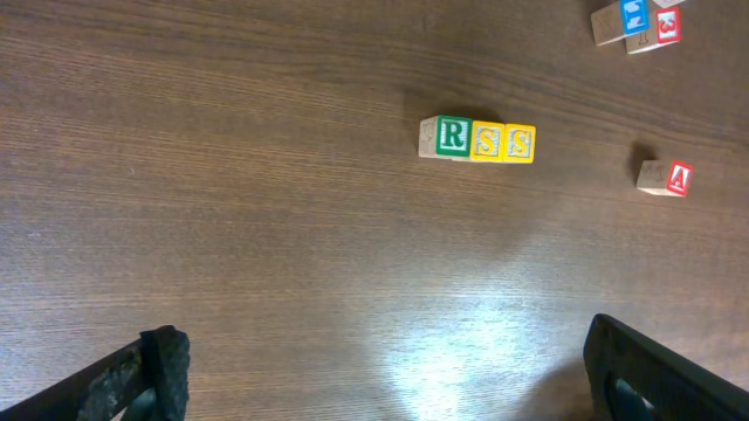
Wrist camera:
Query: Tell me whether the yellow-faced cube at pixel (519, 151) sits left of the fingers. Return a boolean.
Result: false
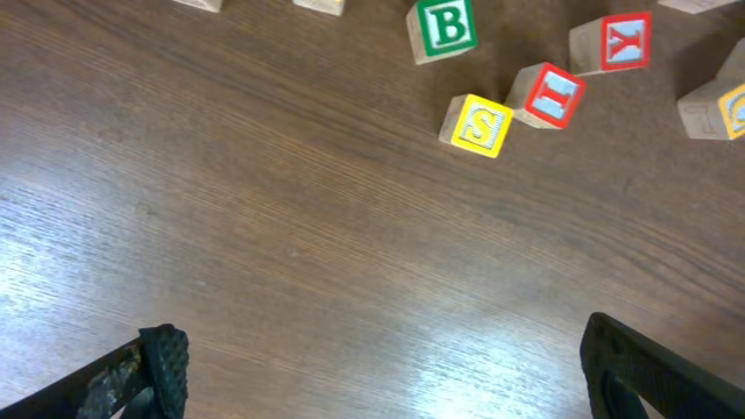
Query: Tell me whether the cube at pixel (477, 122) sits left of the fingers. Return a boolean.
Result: false
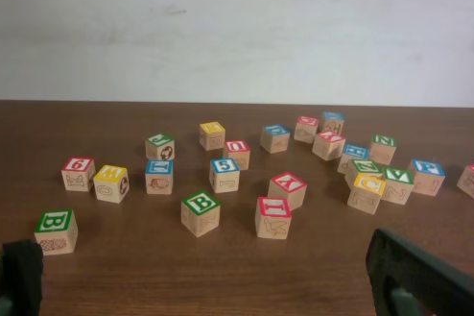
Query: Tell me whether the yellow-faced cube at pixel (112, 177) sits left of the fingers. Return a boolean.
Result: true
